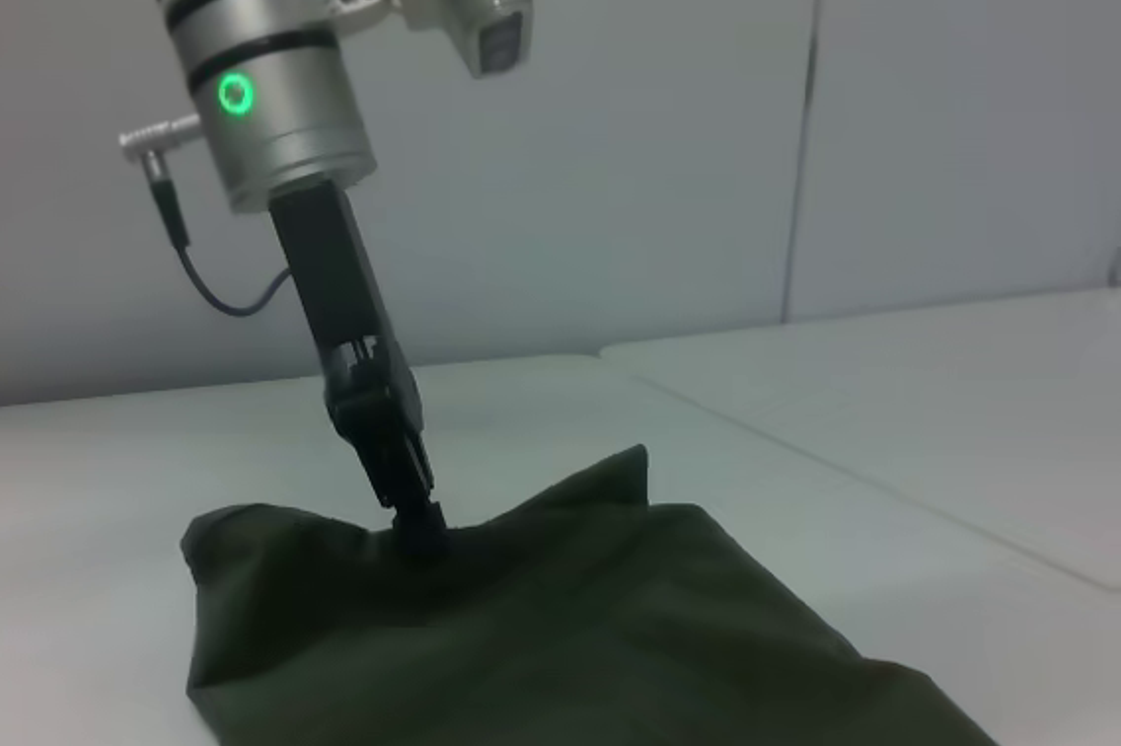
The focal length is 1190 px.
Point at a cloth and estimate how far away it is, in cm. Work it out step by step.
Pixel: (549, 683)
Edges: (188, 693), (944, 693)
Size in the image = 944 - 188 = 756 px
Physical size ≈ 26.6 cm
Depth = focal length × physical size / size in the image = 1190 × 26.6 / 756 = 41.9 cm
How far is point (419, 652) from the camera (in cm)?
45.5
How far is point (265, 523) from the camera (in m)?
0.498
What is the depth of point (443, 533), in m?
0.519
